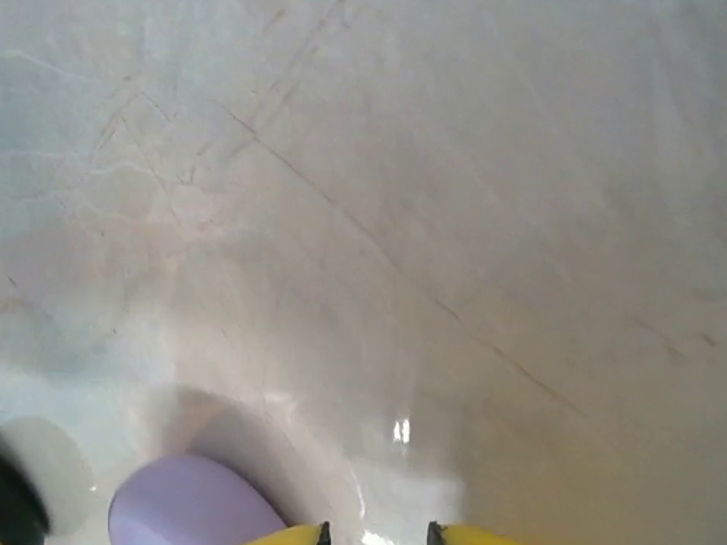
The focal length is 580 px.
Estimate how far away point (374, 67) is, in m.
0.071
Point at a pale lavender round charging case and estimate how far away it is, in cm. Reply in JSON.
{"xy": [183, 510], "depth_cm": 11.3}
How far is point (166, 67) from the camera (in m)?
0.089
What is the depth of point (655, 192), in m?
0.060
